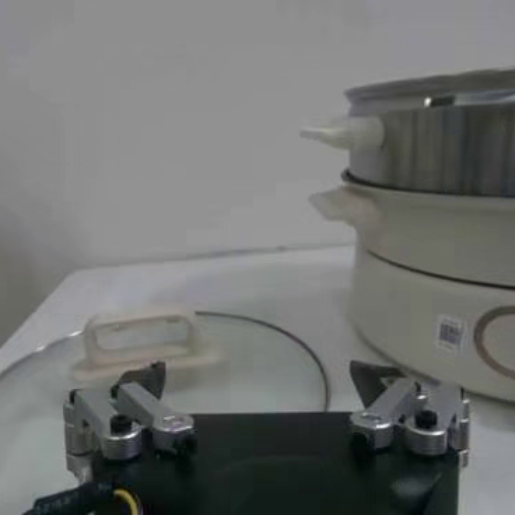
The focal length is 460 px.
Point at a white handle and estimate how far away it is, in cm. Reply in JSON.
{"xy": [157, 315], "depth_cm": 35.1}
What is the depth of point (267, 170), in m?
0.693
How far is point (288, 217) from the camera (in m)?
0.714
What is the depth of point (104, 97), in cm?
65.9
